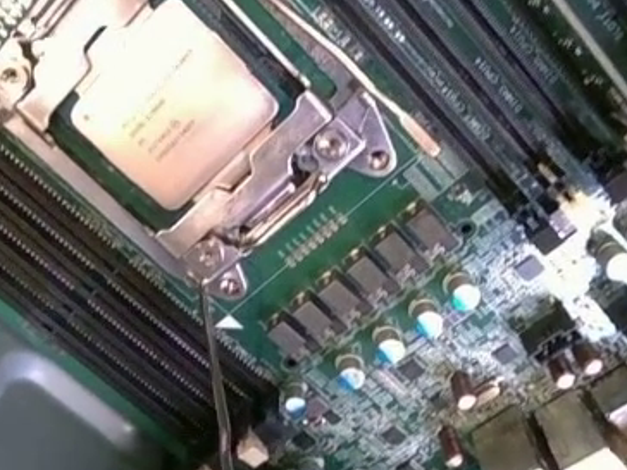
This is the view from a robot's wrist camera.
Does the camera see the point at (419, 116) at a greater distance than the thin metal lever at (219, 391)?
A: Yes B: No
B: No
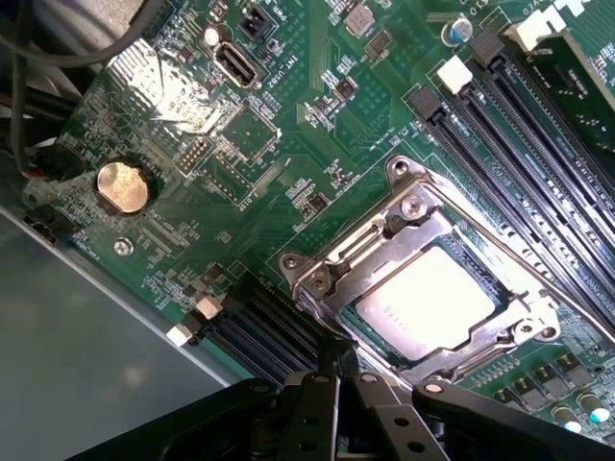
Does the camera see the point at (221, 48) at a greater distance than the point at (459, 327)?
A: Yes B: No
B: No
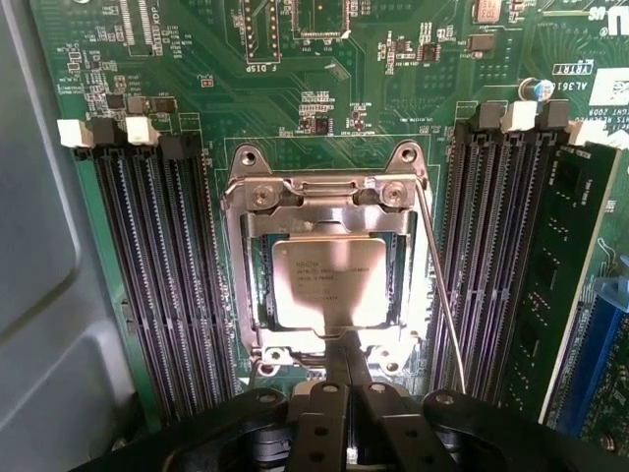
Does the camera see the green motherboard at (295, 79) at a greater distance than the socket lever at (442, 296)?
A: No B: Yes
A: No
